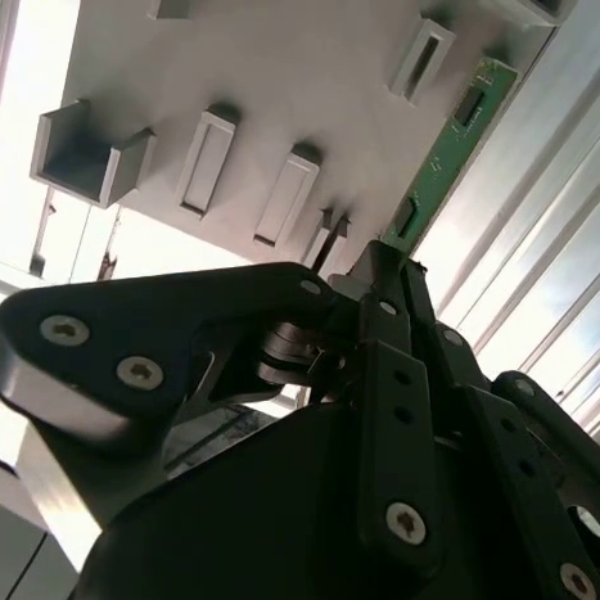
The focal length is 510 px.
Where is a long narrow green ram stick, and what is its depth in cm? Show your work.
Pixel: (492, 82)
Edges: (398, 248), (502, 63)
Span in the image = sqrt((502 - 398)^2 + (248 - 63)^2) = 212 px
True span: about 6.6 cm
Distance from the camera = focal length * true span / span in the image = 510 * 6.6 / 212 = 15.9 cm
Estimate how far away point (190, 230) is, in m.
0.30
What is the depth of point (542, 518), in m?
0.08
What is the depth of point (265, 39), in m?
0.25
